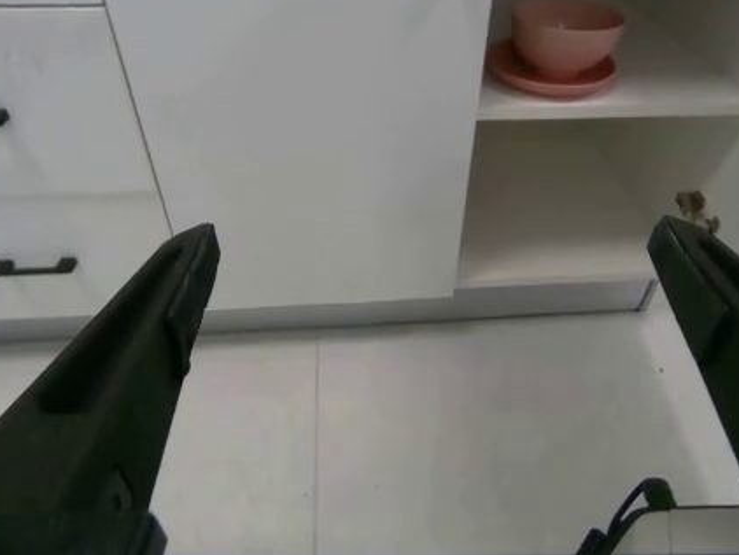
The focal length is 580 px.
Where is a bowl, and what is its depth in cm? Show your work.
Pixel: (561, 49)
Edges: (513, 38), (619, 38)
Span in pixels = 619 - 513 = 106 px
Physical span ~ 13.1 cm
Depth = focal length * physical span / span in pixels = 580 * 13.1 / 106 = 71.7 cm
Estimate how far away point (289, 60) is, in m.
0.62
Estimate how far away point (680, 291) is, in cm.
11.8
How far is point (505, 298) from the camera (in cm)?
95.9
